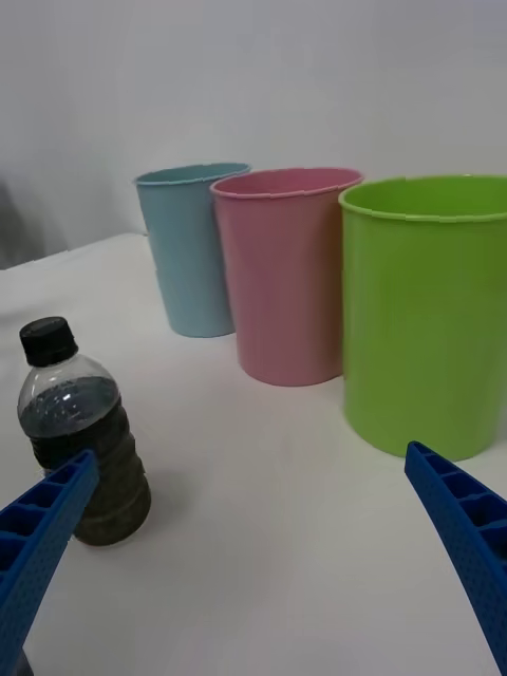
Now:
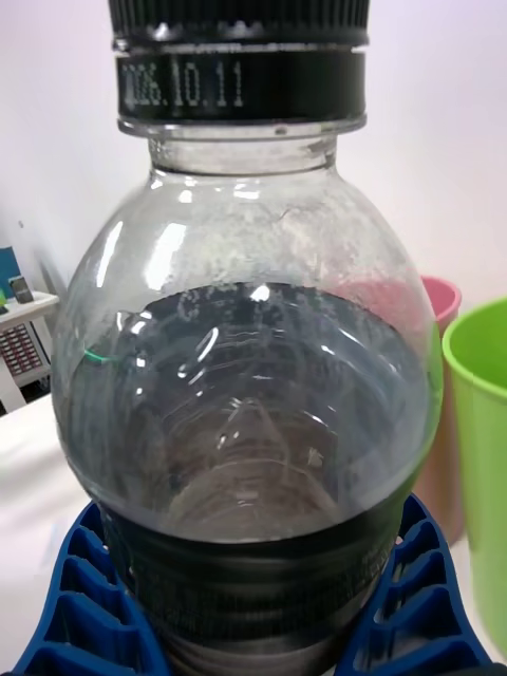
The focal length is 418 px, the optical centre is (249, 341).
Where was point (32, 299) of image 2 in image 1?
out of view
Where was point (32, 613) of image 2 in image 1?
out of view
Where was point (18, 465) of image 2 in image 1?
out of view
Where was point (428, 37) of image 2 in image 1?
out of view
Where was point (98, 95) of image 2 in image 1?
out of view
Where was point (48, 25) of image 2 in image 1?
out of view
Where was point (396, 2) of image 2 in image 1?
out of view
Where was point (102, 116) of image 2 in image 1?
out of view
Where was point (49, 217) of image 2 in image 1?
out of view
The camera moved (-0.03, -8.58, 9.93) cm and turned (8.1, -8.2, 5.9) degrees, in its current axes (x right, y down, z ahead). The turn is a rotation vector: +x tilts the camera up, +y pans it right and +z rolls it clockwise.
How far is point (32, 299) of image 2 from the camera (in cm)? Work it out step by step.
Same point in image 1: out of view, so can't triangulate
Depth by eye ≈ 163.4 cm
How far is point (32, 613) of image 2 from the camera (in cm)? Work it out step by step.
Same point in image 1: out of view, so can't triangulate
Depth by eye ≈ 41.1 cm
